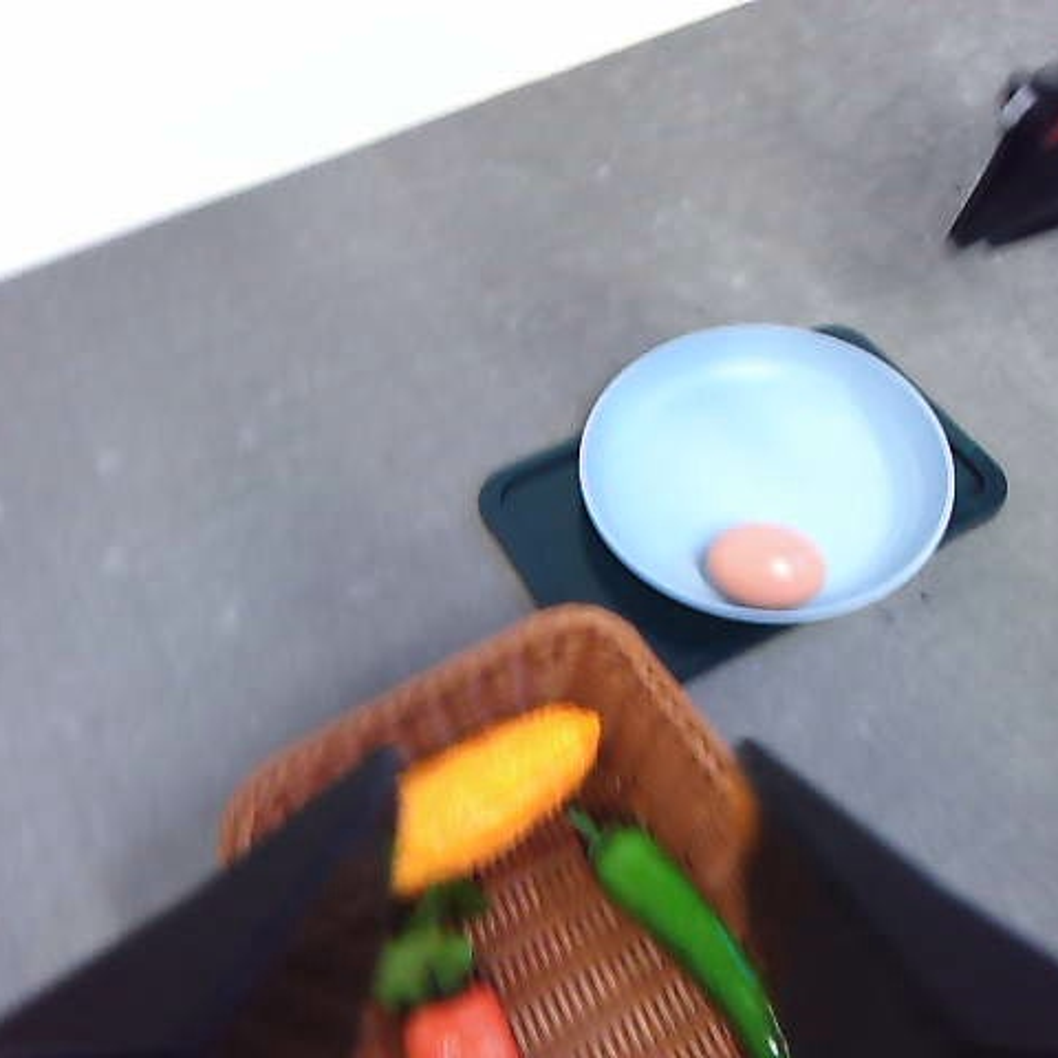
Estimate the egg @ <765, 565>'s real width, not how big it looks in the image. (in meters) About 0.063 meters.
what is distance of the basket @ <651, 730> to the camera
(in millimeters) The camera is 450 millimeters from the basket @ <651, 730>.
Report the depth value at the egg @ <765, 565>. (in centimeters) Somewhere near 50.6 centimeters.
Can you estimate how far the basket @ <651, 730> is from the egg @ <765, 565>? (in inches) About 4.4 inches apart.
